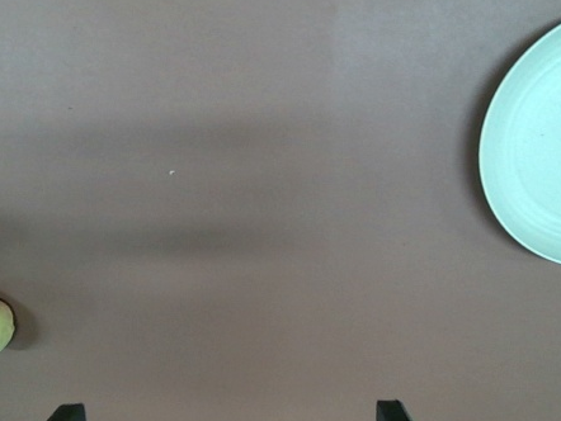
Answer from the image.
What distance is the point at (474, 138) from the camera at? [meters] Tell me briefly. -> It's 0.454 m away.
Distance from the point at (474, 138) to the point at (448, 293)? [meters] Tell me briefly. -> It comes to 0.154 m.
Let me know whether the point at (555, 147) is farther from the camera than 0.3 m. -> yes
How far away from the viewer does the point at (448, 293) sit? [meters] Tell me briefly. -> The depth is 0.494 m.
